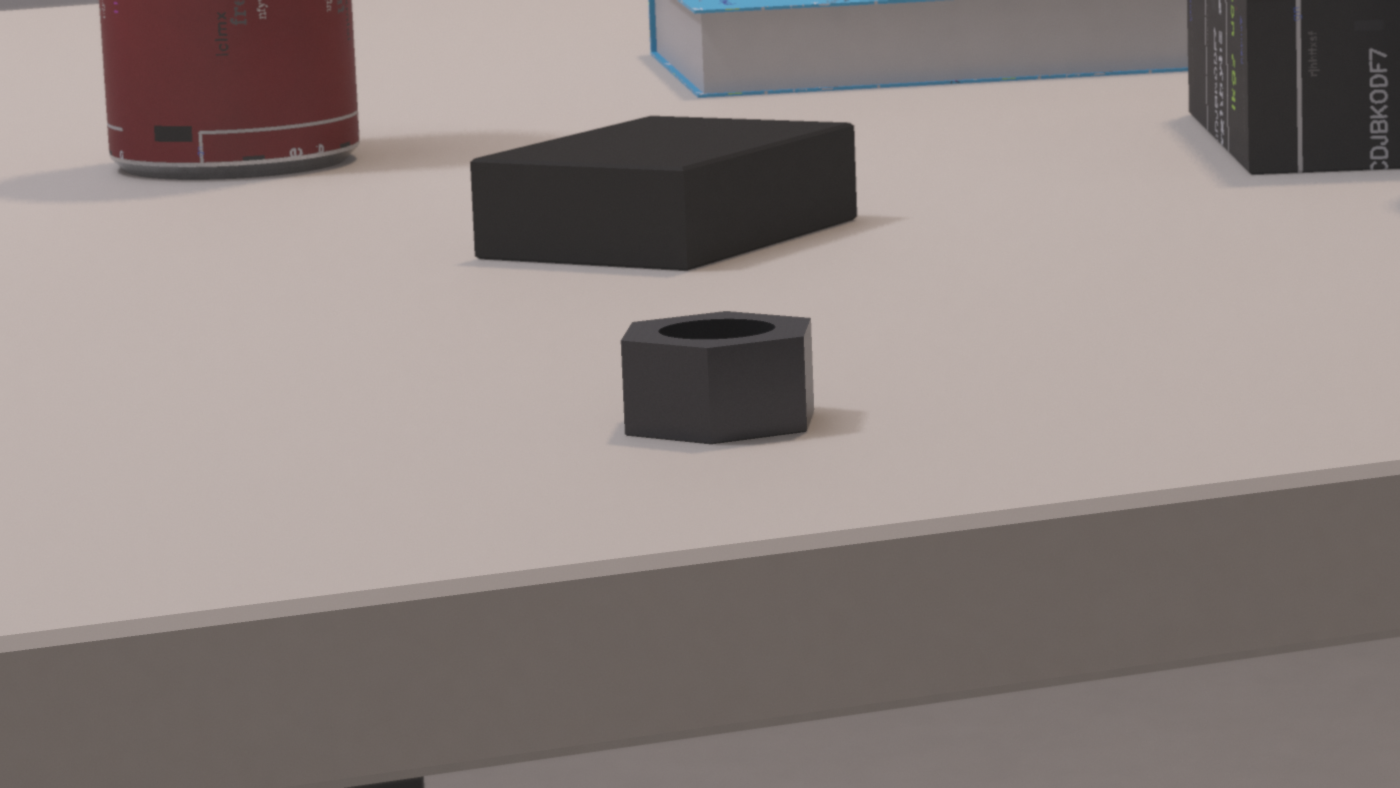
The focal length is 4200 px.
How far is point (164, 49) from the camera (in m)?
1.077
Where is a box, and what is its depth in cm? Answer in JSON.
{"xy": [663, 192], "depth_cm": 90.8}
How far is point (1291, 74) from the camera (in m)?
1.013
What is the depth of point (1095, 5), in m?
1.227
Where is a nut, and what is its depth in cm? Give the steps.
Position in the image: (717, 377)
Endpoints: (622, 380), (812, 374)
Apparent size = sqrt((812 - 622)^2 + (380 - 374)^2) = 190 px
Real size ≈ 3.3 cm
Distance = focal length * real size / apparent size = 4200 * 3.3 / 190 = 72.9 cm
